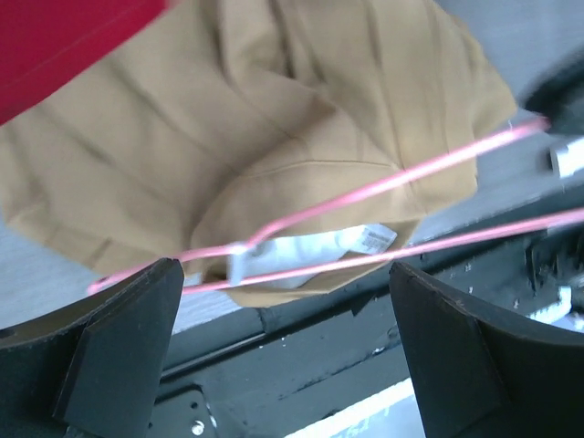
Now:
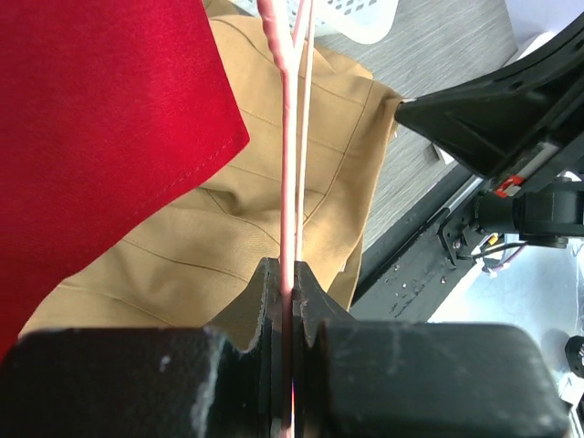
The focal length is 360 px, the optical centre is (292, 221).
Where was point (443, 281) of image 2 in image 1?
[516, 303]
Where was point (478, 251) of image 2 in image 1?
[568, 290]
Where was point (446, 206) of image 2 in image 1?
[545, 226]
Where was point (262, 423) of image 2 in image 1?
on the gripper
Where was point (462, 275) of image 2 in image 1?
[540, 306]
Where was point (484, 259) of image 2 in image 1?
[572, 302]
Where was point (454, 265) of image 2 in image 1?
[535, 291]
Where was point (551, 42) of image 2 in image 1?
out of view
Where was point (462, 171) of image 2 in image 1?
[574, 194]
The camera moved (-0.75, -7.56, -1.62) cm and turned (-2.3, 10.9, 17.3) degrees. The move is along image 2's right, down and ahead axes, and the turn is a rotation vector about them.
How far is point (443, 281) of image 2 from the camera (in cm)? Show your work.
Same point in image 1: (516, 303)
Lens distortion: small
With the camera's turn undone = (516, 303) rotated by (2.3, -10.9, -17.3) degrees = (440, 228)
Parallax in y = 228 - 281 = -53 px
Pixels from centre = 228 - 221 = 7 px
Depth = (focal length × move down - pixels from centre × move ahead) / parallax = (360 × (-7.56) - 7 × (-1.62)) / (-53) = (-2721.6 - (-11.34)) / (-53) = -2710.26 / (-53) = 51.1 cm
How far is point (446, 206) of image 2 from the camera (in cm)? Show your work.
Same point in image 1: (545, 226)
Lens distortion: small
With the camera's turn undone = (545, 226) rotated by (2.3, -10.9, -17.3) degrees = (445, 153)
Parallax in y = 153 - 206 = -53 px
Pixels from centre = 153 - 221 = -68 px
Depth = (focal length × move down - pixels from centre × move ahead) / parallax = (360 × (-7.56) - (-68) × (-1.62)) / (-53) = (-2721.6 - 110.16) / (-53) = -2831.76 / (-53) = 53.4 cm
